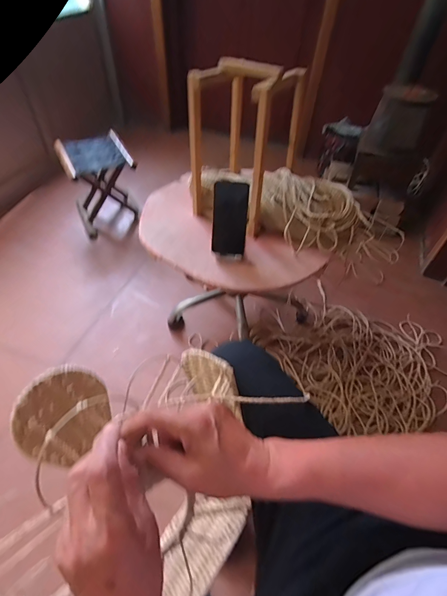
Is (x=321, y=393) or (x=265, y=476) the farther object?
(x=321, y=393)

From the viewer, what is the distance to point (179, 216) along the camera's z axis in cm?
87.3

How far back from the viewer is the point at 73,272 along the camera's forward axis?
1266 millimetres

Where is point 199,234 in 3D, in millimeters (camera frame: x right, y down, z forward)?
(-59, -156, 793)

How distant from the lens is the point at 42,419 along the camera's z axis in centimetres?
38.9

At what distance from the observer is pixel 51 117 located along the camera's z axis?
171.9 centimetres

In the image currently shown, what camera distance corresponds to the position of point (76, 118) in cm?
186.6

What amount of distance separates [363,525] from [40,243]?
1.468 metres

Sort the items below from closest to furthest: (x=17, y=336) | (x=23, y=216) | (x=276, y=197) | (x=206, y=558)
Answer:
(x=206, y=558), (x=276, y=197), (x=17, y=336), (x=23, y=216)

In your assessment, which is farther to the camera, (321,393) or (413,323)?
(413,323)

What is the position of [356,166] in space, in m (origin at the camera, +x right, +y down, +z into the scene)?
(0.576, -0.567, 1.390)

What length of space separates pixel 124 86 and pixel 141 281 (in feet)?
4.429

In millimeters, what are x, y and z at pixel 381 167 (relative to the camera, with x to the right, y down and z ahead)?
(693, -570, 1412)

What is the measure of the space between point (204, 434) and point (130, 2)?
2042 millimetres

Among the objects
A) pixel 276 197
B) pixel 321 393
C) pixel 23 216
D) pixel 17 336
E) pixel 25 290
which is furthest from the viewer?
pixel 23 216

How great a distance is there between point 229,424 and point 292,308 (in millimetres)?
796

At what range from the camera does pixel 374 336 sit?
1.102 metres

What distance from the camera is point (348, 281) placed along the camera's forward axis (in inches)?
50.98

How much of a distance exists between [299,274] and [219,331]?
433mm

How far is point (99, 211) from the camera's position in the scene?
144.0cm

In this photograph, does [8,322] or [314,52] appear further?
[314,52]

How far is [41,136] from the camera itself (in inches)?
62.69

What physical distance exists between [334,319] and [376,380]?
0.247 meters
